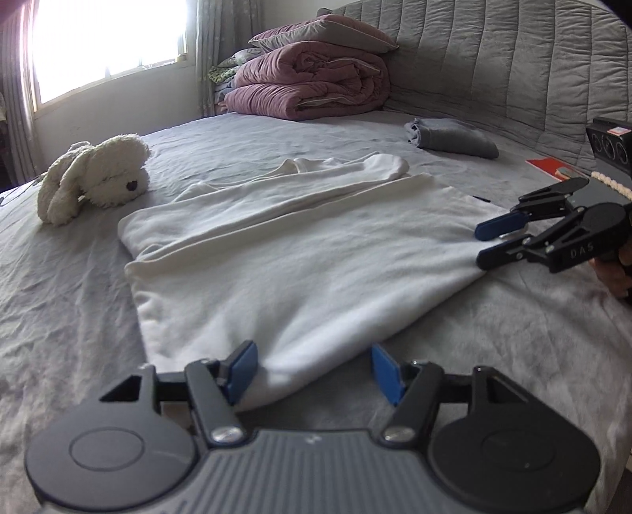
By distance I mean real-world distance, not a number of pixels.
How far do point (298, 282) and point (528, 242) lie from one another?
183 mm

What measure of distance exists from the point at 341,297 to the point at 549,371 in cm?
15.2

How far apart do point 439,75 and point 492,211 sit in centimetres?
91.5

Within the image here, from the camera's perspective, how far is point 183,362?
0.144 metres

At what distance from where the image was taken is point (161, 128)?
195.3 centimetres

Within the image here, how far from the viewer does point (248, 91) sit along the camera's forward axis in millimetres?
1049

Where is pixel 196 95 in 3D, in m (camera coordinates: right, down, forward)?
(-0.947, -1.502, 1.950)

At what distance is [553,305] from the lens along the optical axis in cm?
18.1

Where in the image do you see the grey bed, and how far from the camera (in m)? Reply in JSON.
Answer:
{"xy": [59, 316], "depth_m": 0.185}

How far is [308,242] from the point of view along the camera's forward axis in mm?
253

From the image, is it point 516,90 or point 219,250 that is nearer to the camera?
point 219,250

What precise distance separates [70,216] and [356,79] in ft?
3.547

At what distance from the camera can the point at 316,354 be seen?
15.5 cm

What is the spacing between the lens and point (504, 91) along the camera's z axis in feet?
2.167

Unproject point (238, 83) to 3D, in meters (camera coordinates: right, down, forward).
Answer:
(-0.353, -0.931, 1.154)

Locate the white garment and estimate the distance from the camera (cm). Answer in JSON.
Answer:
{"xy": [300, 253], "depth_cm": 24.0}

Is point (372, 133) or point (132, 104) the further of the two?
point (132, 104)

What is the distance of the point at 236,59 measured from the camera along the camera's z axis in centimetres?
155.9

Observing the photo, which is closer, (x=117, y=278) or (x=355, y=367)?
(x=355, y=367)
